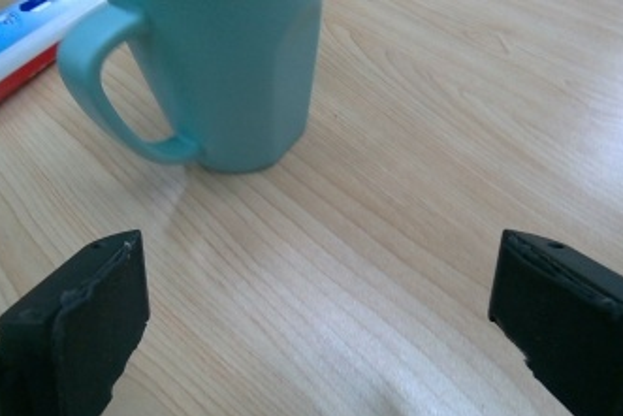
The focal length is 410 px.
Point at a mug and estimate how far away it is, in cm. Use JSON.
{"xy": [224, 51], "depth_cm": 14.5}
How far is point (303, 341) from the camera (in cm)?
16.4
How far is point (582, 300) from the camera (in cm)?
6.6
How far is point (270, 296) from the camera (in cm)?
17.5
